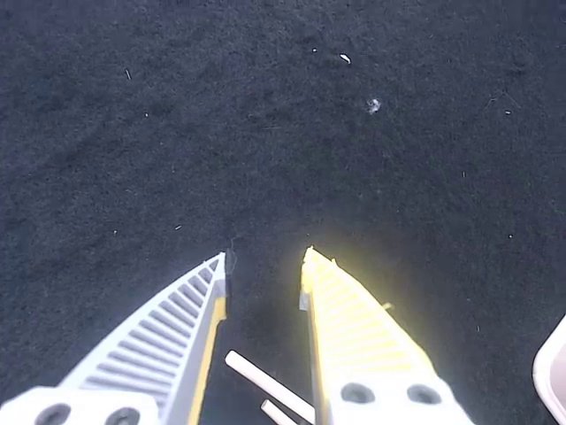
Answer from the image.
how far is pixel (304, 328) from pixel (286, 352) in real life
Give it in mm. About 14 millimeters.
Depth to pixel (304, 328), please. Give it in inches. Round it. About 7 inches.
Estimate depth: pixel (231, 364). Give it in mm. About 176 millimeters.
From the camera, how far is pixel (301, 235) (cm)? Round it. About 20 centimeters.
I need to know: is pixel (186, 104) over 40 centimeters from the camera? No.
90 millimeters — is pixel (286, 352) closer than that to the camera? No.
